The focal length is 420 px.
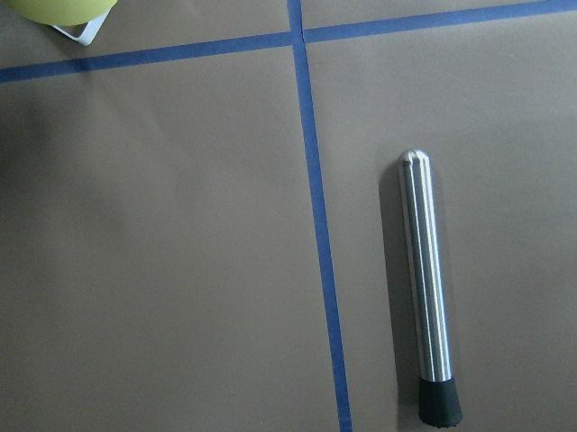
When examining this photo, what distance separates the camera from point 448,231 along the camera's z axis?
325 millimetres

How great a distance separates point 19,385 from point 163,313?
12.9 cm

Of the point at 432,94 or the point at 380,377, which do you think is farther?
the point at 380,377

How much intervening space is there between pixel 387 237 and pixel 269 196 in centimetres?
9.6

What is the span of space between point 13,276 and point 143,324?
0.105 meters

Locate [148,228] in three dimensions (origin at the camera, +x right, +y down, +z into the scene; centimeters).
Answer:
(-10.7, 0.7, 31.9)

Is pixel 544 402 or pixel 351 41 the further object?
pixel 544 402

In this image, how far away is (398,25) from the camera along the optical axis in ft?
1.013

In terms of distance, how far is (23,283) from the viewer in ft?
1.049

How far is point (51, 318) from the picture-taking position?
0.323 metres

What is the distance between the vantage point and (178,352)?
329mm

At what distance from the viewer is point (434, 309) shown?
0.313 metres

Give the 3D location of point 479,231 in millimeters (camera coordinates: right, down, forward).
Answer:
(148, 10, 326)

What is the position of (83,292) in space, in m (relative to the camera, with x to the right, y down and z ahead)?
(-0.158, 0.057, 0.322)

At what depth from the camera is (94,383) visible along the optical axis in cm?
33.0

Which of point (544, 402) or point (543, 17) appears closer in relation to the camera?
point (543, 17)

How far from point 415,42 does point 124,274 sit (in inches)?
11.00

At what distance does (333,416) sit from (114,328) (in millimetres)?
187

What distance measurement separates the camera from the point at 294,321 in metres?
0.329

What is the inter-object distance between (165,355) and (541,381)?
30.3 cm

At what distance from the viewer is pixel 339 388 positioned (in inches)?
13.21
